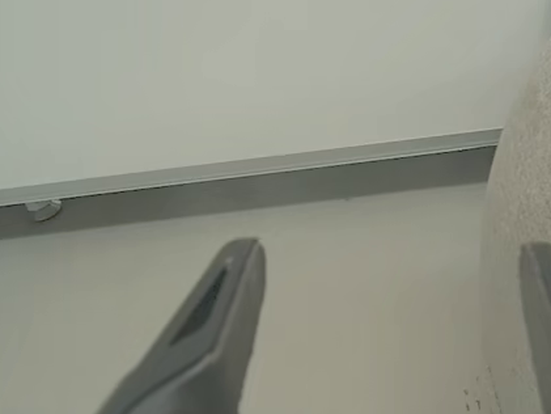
Question: What distance is point (28, 375) from the camera at in inches? Format: JSON
Answer: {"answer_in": 23.5}

Question: What distance is point (424, 1) from the camera at in inches? Format: JSON
Answer: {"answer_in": 20.7}

Question: What distance is point (361, 292) from the camera at in inches? Format: JSON
Answer: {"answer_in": 22.9}

Question: What distance is point (244, 43) from the camera at in inches? Format: JSON
Answer: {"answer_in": 22.1}

Question: What distance is point (119, 125) from the camera at in inches? Format: JSON
Answer: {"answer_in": 24.6}

Question: What distance is point (280, 370) from the camera at in inches? Format: JSON
Answer: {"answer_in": 21.2}

Question: what is distance of point (93, 241) to the camera
Answer in inches. Format: JSON
Answer: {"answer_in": 28.4}

